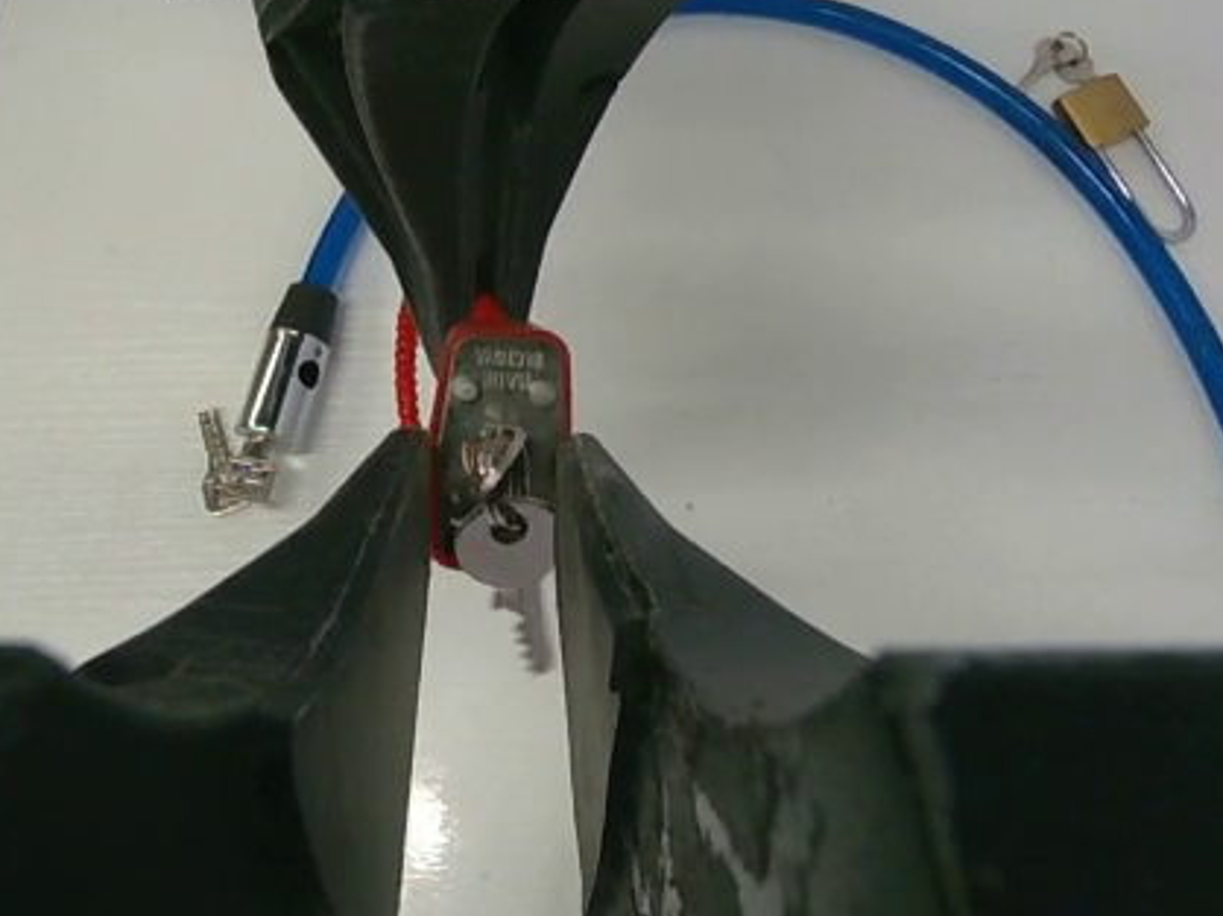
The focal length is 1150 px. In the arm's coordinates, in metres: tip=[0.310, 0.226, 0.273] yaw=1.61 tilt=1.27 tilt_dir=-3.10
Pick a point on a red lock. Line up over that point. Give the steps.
Red lock: at (501, 393)
Where the gripper would land: (490, 464)
Gap right in the image ≈ 0.001 m
Gap up in the image ≈ 0.010 m
Image right, in the arm's axes = (cos(yaw), sin(yaw)) = (cos(1.61), sin(1.61)) = (-0.039, 0.999)
Image up, in the arm's axes = (-sin(yaw), cos(yaw)) = (-0.999, -0.039)
Move = gap right · image right + gap up · image up = 0.001 · (-0.039, 0.999) + 0.010 · (-0.999, -0.039) = (-0.010, 0.001) m
New position = tip + move = (0.310, 0.226) + (-0.010, 0.001) = (0.300, 0.227) m
Distance to move = √((-0.010)² + 0.001²) = 0.010 m
Lined up before moving (within 0.02 m)? 0.010 < 0.02, so yes
